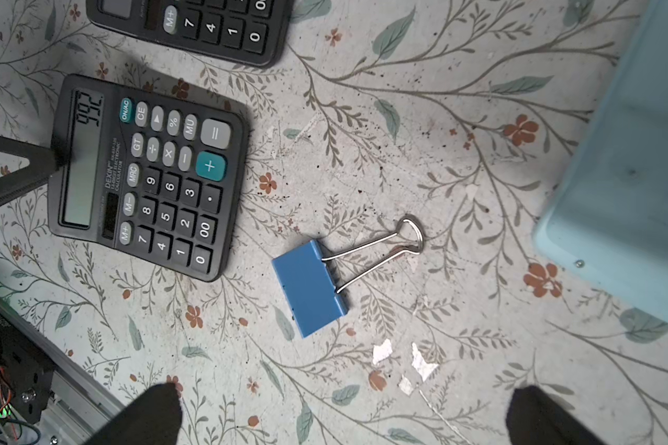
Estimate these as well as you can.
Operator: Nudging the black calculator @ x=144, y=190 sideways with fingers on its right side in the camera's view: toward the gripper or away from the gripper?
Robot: away from the gripper
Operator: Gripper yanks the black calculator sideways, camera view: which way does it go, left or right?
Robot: right
